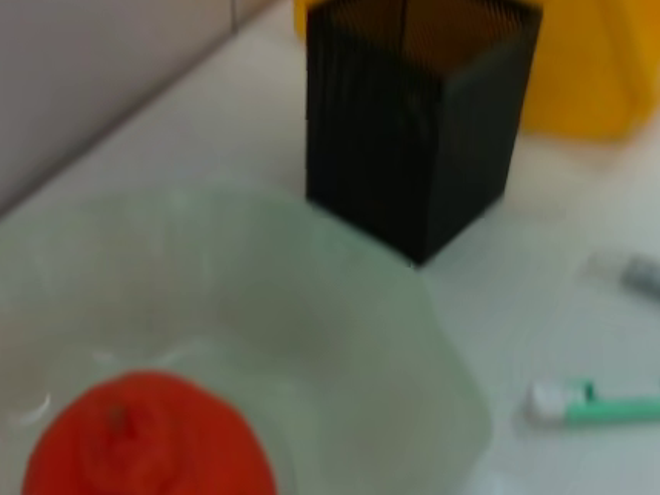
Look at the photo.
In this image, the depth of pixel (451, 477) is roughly 294mm.
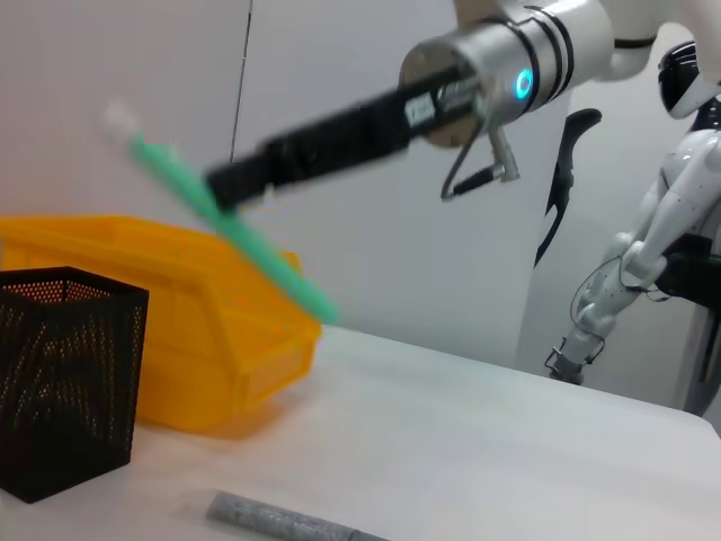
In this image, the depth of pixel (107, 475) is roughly 409mm.
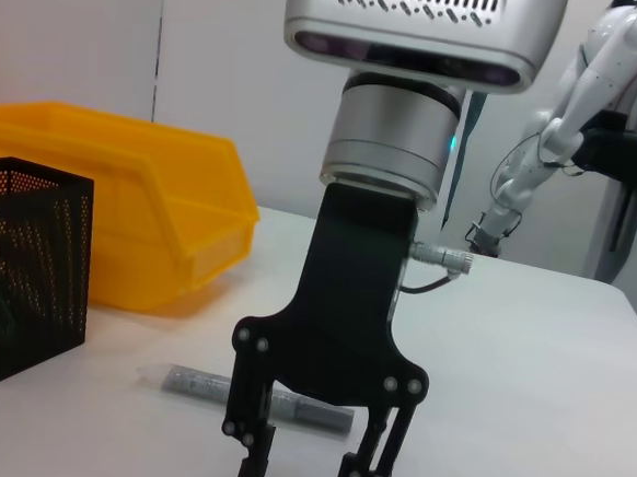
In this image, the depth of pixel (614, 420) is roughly 456mm.
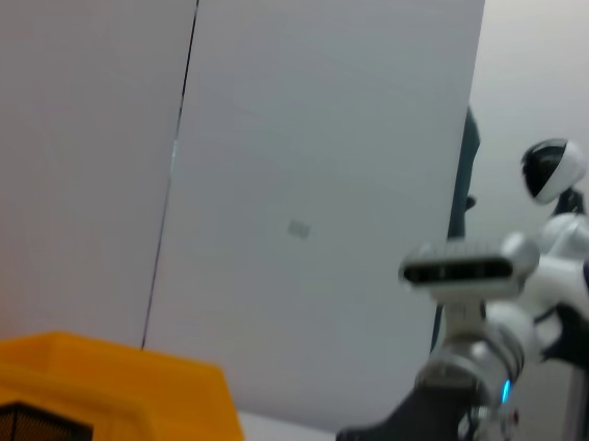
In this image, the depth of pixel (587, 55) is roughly 2410mm.
